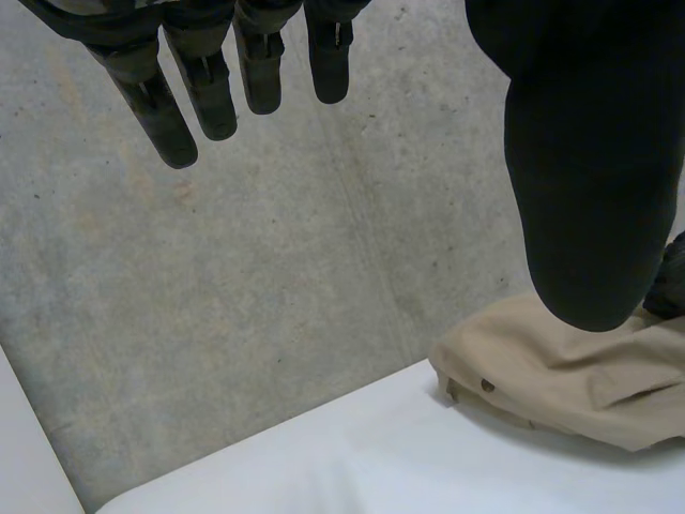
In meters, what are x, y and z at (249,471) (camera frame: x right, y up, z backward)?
(-0.132, -0.298, -0.589)

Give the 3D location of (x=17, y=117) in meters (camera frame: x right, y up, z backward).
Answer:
(-0.461, 0.203, -0.589)

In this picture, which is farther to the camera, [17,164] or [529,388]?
[17,164]

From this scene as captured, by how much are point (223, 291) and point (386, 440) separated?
33.2 centimetres

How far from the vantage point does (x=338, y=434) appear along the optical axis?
0.605 meters

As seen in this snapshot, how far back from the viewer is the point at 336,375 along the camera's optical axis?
71.3cm

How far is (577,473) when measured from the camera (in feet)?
1.291

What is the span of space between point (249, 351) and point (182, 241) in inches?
8.08

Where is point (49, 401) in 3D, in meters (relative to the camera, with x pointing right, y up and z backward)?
(-0.443, -0.212, -0.627)

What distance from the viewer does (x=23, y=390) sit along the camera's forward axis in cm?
61.8

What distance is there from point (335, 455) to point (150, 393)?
0.313 metres

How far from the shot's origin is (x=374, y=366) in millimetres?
726

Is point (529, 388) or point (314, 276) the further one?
point (314, 276)

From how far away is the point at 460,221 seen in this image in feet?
2.428

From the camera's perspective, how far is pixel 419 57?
70.4cm

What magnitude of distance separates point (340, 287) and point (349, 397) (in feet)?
0.605

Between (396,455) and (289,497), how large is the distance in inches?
5.47

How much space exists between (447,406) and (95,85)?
0.681m

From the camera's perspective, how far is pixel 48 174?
23.75 inches

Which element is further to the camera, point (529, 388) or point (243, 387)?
point (243, 387)

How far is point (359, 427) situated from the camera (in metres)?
0.603
